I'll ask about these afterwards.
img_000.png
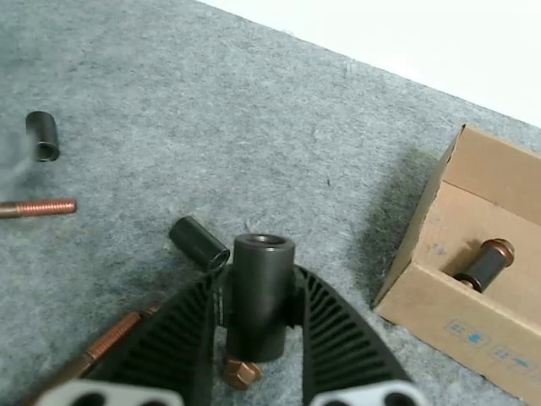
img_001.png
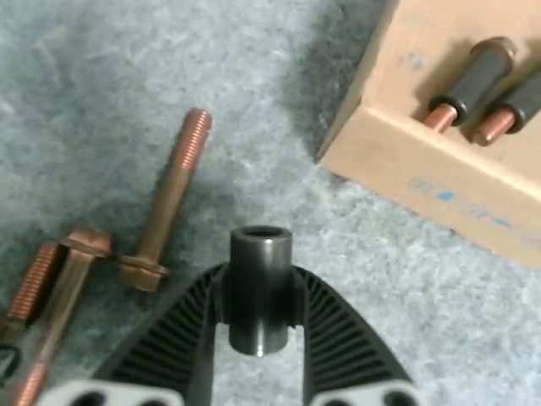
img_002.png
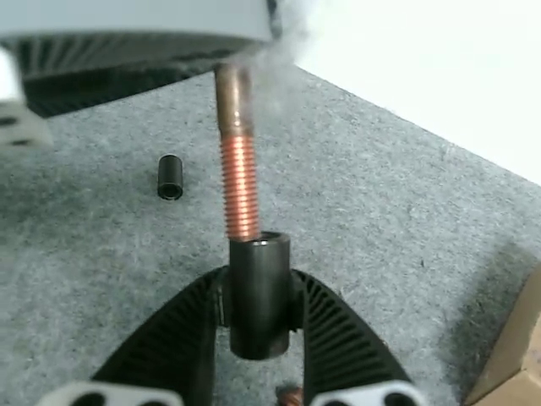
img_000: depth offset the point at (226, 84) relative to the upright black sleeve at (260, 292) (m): 0.23
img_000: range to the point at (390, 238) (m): 0.25
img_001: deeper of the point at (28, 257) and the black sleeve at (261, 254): point at (28, 257)
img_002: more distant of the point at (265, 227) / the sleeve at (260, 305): point at (265, 227)
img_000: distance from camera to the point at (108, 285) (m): 0.20
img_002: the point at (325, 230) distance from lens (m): 0.29
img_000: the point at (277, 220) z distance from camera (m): 0.25
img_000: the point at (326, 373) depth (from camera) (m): 0.08
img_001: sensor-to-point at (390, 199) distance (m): 0.16
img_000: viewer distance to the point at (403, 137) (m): 0.34
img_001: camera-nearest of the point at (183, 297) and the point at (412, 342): point at (183, 297)
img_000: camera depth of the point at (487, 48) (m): 0.37
